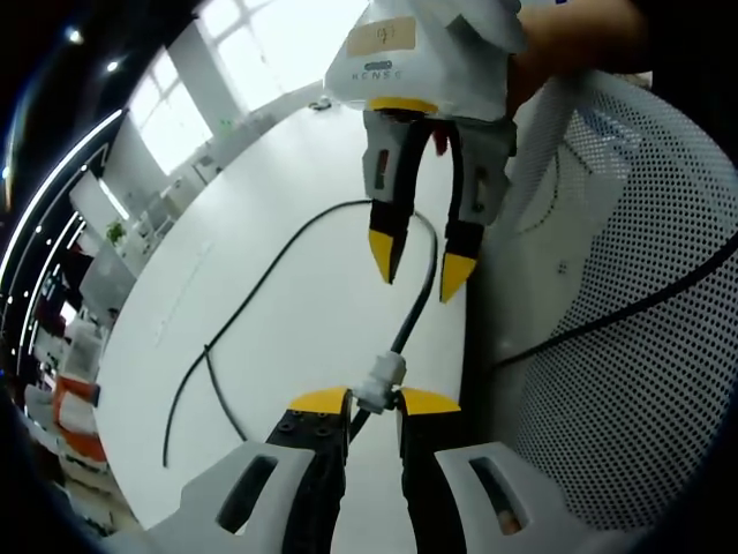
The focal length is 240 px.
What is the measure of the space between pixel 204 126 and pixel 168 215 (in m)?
1.181

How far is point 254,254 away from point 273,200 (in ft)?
0.606

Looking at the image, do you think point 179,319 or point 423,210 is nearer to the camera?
point 423,210

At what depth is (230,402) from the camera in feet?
0.796

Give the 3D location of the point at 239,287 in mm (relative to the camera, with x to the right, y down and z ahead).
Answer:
(-225, 14, 368)

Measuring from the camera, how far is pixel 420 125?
120 millimetres

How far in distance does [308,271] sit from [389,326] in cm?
15.0

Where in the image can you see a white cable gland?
(381, 377)

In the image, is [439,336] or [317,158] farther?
[317,158]

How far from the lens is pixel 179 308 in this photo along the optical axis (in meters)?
0.403

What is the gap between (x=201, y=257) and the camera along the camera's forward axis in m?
0.494

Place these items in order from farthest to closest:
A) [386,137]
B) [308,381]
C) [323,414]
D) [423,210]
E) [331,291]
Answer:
[423,210] → [331,291] → [308,381] → [386,137] → [323,414]

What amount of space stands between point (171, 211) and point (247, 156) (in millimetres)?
1878

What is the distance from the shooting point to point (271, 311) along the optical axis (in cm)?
31.2

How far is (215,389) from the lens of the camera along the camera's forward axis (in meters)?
0.256

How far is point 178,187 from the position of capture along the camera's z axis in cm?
217.6

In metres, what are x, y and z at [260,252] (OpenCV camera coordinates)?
(-0.204, -0.050, 0.408)

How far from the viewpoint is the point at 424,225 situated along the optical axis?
0.322m

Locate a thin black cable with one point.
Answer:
(277, 260)
